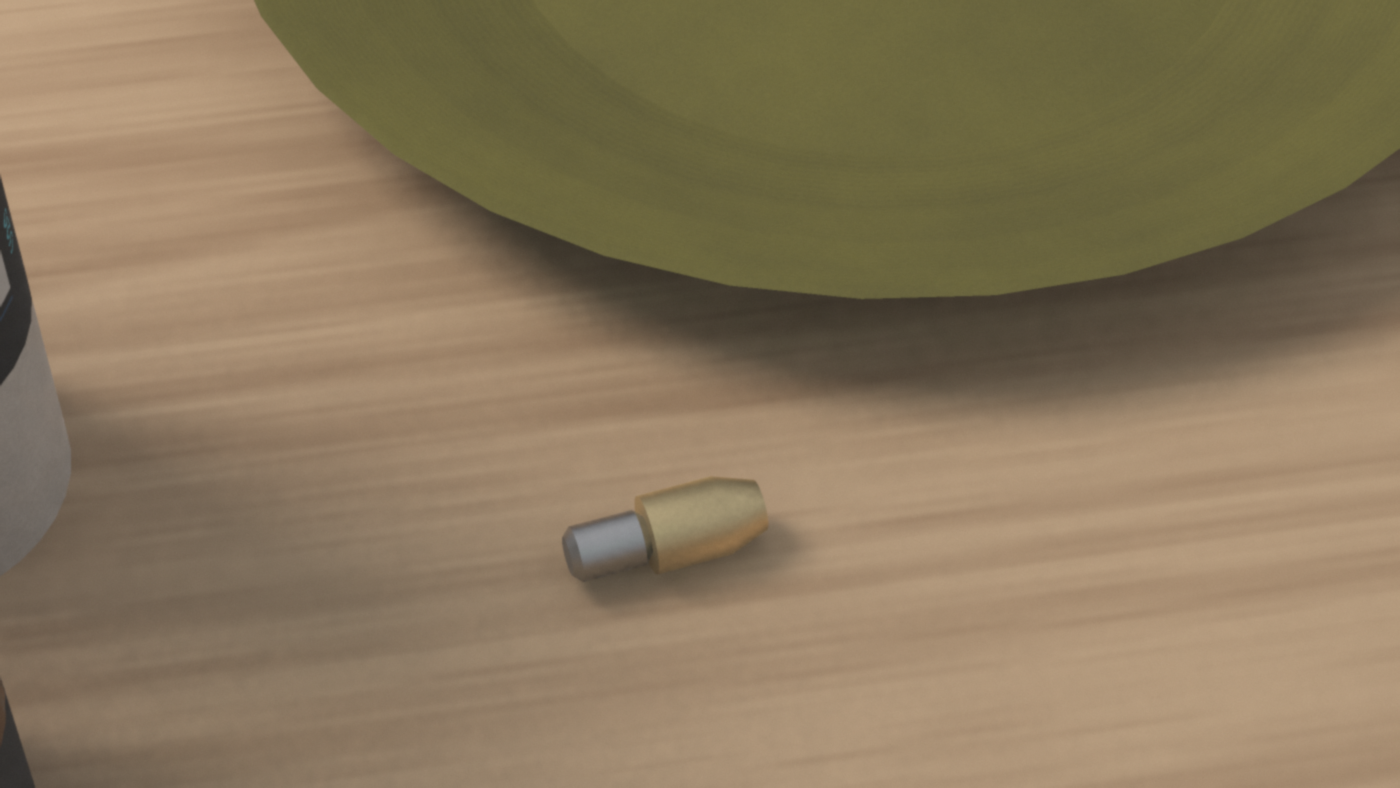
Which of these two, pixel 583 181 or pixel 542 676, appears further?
pixel 583 181

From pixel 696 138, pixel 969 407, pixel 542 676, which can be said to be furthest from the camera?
pixel 696 138

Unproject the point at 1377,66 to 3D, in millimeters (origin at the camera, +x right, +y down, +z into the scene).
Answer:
(127, -62, 579)

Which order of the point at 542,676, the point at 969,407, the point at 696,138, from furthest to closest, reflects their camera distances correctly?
the point at 696,138, the point at 969,407, the point at 542,676

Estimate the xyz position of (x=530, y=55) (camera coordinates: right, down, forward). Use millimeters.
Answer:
(-33, -66, 600)

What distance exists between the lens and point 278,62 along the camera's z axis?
0.609 meters

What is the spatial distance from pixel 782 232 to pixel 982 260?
37 millimetres

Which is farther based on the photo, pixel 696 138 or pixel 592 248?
pixel 696 138

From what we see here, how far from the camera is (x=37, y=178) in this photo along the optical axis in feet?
1.932

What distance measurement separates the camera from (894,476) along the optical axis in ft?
1.768

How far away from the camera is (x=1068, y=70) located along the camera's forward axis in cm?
59.9

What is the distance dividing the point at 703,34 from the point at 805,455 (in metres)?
0.106

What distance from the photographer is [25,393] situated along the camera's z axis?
1.678ft

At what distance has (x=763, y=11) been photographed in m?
0.611

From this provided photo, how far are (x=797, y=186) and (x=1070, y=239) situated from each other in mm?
55

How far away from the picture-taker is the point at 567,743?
0.503m

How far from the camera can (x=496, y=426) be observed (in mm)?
547

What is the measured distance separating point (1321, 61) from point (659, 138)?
5.00 inches

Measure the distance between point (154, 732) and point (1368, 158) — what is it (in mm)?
236

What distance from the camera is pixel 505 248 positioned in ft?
1.888

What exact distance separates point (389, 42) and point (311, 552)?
11.1 centimetres

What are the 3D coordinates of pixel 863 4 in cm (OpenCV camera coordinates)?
(3.2, -7.7, 61.2)
